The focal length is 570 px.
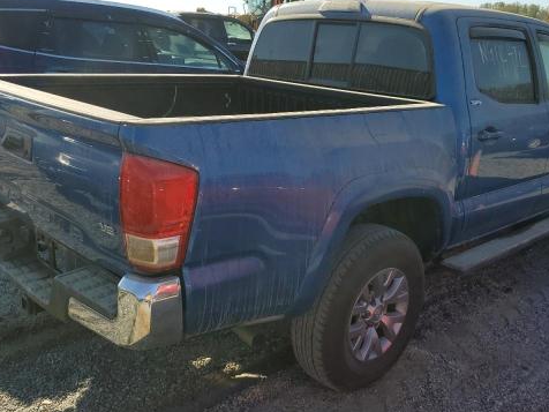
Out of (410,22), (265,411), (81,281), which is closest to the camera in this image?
(81,281)

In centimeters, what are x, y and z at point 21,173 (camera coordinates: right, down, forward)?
(-111, -14, 253)

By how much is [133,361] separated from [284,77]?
2157 millimetres

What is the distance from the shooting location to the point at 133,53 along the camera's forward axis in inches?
250

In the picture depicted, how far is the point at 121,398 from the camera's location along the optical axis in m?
2.70

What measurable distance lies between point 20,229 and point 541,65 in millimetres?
3471

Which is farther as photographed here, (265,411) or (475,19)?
(475,19)

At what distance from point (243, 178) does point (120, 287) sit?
574 millimetres

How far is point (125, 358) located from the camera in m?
3.02

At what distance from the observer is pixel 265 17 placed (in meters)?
4.24

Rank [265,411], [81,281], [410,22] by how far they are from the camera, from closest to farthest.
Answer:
[81,281] → [265,411] → [410,22]

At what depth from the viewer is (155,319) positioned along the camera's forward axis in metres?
1.96

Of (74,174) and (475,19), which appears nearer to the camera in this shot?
(74,174)

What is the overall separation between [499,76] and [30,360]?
3141mm

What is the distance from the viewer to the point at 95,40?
604 cm

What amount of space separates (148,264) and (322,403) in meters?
1.27

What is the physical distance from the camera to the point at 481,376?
2998 mm

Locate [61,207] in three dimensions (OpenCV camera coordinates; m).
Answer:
(-0.86, 0.00, 2.32)

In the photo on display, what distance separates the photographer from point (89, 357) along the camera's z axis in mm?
3001

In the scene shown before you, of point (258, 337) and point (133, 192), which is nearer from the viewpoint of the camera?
point (133, 192)

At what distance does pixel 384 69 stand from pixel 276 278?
1764 millimetres

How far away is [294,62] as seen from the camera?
395cm

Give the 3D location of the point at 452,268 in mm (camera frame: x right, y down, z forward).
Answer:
(1022, 357, 3223)
